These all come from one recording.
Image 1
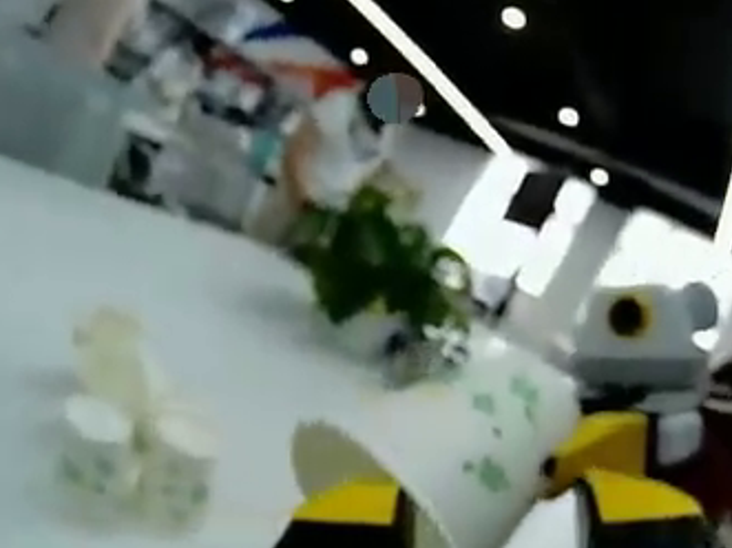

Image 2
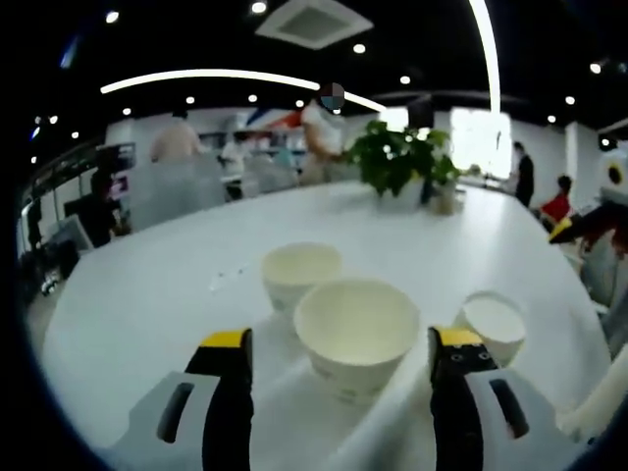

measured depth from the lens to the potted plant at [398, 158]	0.6 meters.
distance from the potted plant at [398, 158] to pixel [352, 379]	0.6 meters.
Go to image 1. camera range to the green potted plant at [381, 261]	0.8 meters.
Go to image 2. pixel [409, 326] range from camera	0.1 meters.
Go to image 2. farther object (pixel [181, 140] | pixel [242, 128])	Pixel [242, 128].
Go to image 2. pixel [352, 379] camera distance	0.1 meters.
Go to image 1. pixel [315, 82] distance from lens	5.4 meters.
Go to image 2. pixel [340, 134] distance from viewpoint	1.4 meters.
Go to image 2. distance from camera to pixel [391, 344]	0.1 meters.
